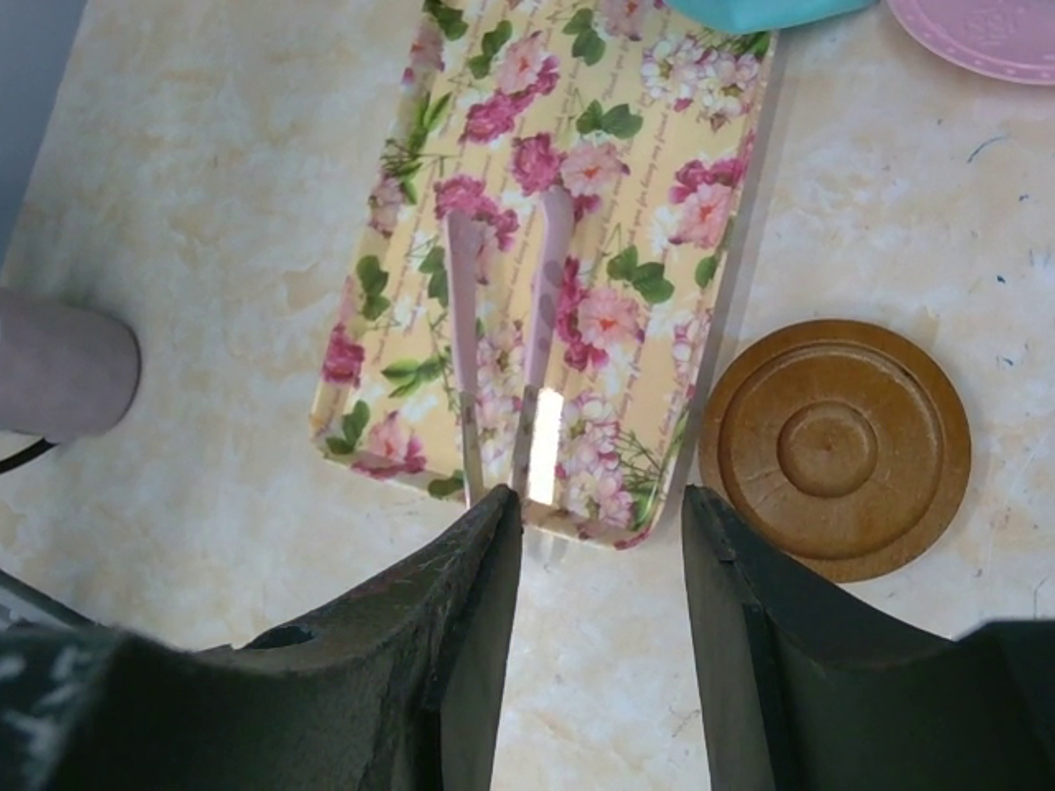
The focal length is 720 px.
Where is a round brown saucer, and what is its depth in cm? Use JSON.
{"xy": [834, 435], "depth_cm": 29.9}
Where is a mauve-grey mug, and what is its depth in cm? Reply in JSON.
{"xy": [33, 363], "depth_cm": 41.5}
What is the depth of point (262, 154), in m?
0.467
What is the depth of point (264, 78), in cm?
47.7
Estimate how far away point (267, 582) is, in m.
0.409
